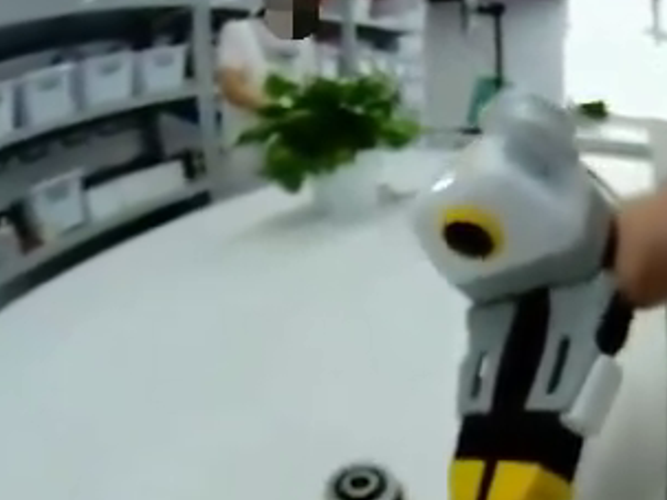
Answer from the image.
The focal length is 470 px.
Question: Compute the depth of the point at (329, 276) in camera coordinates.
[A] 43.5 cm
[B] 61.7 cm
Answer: B

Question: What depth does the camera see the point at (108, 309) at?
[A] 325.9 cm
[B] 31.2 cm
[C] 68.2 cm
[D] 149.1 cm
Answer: C

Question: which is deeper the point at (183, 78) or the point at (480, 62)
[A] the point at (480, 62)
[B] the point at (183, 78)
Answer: A

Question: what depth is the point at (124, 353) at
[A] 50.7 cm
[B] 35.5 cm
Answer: A

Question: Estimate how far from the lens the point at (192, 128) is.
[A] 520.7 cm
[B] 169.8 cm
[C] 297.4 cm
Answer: C

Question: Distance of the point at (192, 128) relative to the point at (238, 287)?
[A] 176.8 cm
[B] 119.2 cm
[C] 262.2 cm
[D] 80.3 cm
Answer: C

